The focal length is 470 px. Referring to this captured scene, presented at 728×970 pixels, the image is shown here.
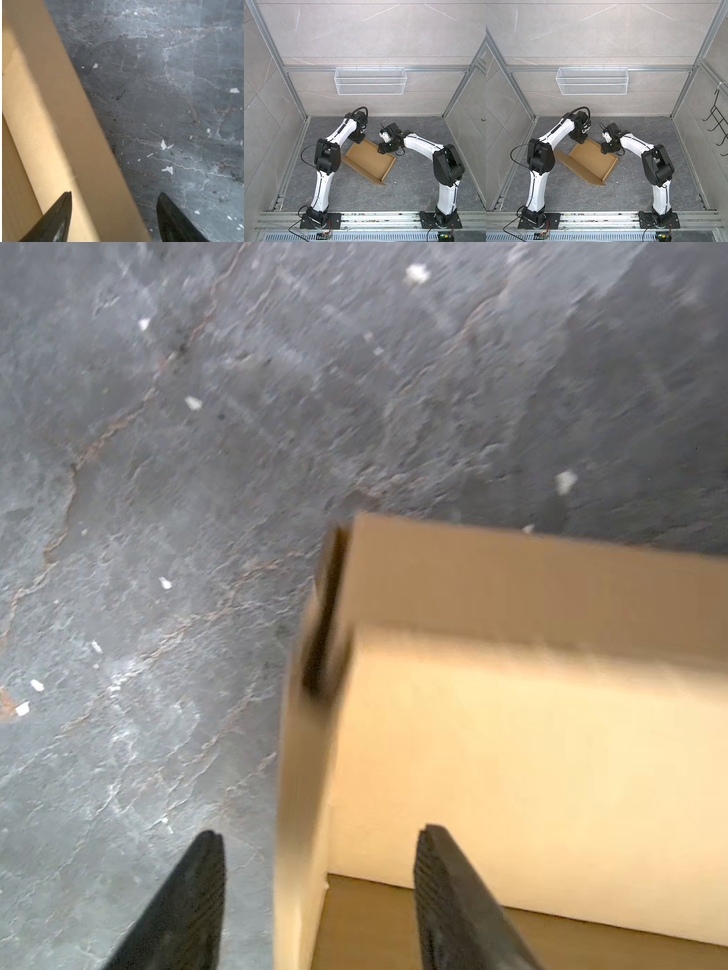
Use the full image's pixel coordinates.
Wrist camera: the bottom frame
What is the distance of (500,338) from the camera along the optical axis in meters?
0.13

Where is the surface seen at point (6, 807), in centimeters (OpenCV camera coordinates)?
(-16.3, 8.5, 19.9)

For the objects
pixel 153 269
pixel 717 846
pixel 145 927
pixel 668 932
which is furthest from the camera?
pixel 668 932

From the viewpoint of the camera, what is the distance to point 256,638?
16.5 centimetres

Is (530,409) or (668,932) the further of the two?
(668,932)

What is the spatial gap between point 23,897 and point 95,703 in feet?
0.41

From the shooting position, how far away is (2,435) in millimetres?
142

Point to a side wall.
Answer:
(297, 774)

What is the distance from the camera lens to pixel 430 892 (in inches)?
3.15

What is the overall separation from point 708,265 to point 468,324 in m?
0.06

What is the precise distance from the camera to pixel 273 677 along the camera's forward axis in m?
0.17

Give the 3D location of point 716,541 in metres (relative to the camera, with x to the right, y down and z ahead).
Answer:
(0.104, -0.018, 0.150)

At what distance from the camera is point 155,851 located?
0.671 feet

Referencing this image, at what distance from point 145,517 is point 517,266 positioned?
12.9 centimetres

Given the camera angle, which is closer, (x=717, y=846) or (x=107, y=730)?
(x=717, y=846)

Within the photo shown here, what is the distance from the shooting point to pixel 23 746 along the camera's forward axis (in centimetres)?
18.7

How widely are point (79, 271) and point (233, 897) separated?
0.23 meters

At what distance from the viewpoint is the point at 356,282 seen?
12.6cm
